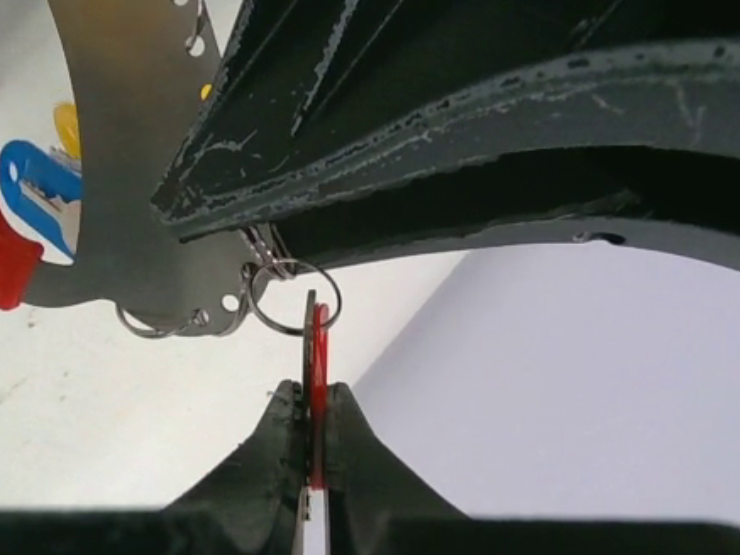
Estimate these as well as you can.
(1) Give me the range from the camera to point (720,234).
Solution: 0.111 m.
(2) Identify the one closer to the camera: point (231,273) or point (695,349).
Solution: Point (231,273).
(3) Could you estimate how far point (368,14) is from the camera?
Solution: 0.107 m.
